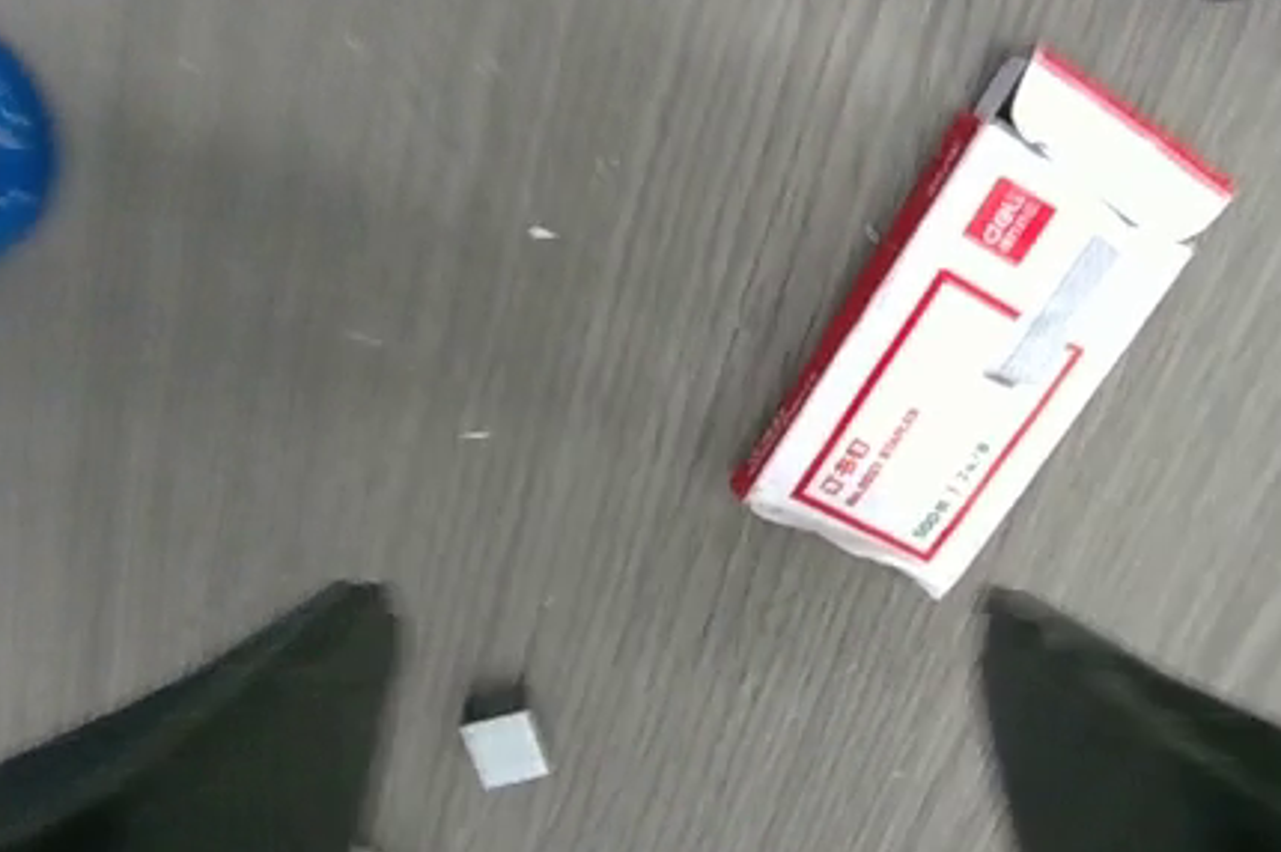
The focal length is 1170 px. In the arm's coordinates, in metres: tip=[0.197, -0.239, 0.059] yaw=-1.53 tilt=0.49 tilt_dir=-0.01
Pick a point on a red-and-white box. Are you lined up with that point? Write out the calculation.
Red-and-white box: pixel (1050, 221)
Where the gripper would land: (673, 473)
Gap right in the picture ≈ 0.054 m
Gap up in the picture ≈ 0.043 m
Picture right, in the arm's axes = (cos(yaw), sin(yaw)) = (cos(-1.53), sin(-1.53)) = (0.041, -0.999)
Picture up, in the arm's axes = (-sin(yaw), cos(yaw)) = (0.999, 0.041)
Move = gap right × picture right + gap up × picture up = 0.054 × (0.041, -0.999) + 0.043 × (0.999, 0.041) = (0.045, -0.052) m
New position = tip + move = (0.197, -0.239) + (0.045, -0.052) = (0.242, -0.291) m
Distance to move = √(0.045² + (-0.052)²) = 0.069 m
Lined up (within 0.02 m)? 0.069 ≥ 0.02, so no
